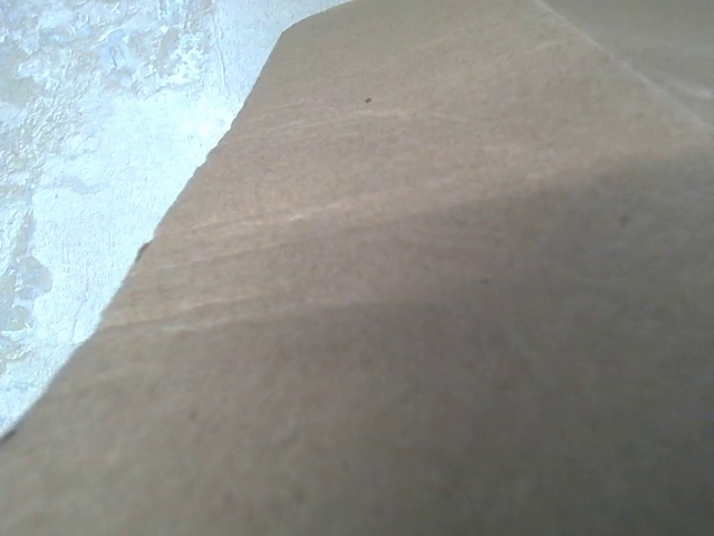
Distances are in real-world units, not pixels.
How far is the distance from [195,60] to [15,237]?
11.2cm

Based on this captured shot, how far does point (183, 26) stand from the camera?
0.696ft

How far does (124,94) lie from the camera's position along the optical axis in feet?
0.707

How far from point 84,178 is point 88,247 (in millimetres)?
30

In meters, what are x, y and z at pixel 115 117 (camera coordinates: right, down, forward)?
(-0.105, -0.065, 0.216)

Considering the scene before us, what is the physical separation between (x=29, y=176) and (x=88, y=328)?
7.2 cm

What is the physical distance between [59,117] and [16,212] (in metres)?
0.046

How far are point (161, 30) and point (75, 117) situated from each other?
0.053 metres

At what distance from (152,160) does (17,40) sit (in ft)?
0.261

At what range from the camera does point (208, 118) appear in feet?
0.694

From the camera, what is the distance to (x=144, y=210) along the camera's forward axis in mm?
215

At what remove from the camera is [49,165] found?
220mm

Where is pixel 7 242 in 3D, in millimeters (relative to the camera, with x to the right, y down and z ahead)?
(-154, -11, 223)

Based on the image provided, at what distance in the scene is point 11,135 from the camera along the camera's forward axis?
0.221m

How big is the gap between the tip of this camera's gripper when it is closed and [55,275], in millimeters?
156

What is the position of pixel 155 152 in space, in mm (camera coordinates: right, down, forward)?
(-87, -50, 214)

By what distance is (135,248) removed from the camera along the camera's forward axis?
0.216 metres

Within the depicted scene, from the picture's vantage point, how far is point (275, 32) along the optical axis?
0.681 feet

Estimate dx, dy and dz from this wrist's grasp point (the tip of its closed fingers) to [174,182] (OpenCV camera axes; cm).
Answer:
(-8.2, -6.2, 6.5)

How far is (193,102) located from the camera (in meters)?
0.212
